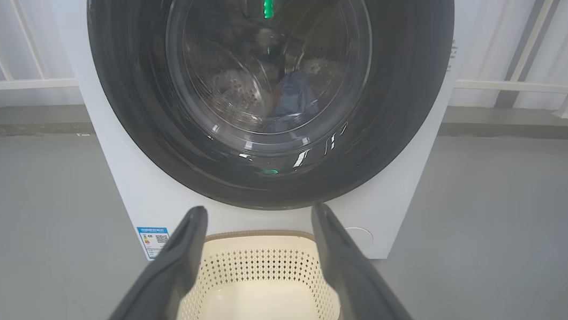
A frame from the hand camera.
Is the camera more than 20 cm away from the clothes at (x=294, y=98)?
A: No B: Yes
B
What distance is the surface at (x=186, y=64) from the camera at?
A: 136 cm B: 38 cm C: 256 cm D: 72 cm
B
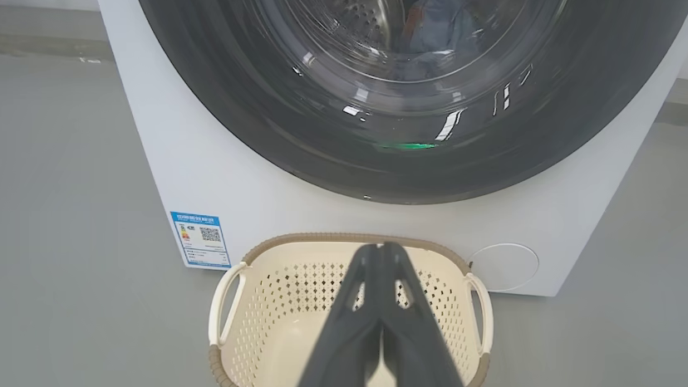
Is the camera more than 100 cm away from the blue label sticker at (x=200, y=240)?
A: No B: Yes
A
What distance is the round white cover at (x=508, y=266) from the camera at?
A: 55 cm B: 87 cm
A
